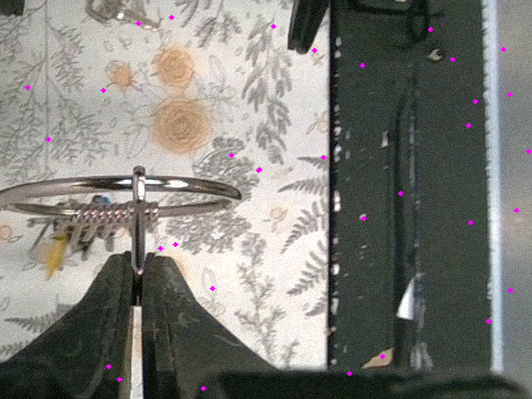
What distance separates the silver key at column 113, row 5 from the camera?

about 38.4 centimeters

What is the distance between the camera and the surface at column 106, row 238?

about 36.4 centimeters

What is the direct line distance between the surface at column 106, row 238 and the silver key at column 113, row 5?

about 16.4 centimeters

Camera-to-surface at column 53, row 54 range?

about 36.8 centimeters

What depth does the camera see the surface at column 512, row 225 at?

about 46.1 centimeters

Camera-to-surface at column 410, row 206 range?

about 43.8 centimeters

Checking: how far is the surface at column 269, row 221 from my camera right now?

about 40.5 centimeters

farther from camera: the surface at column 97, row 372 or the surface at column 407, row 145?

the surface at column 407, row 145

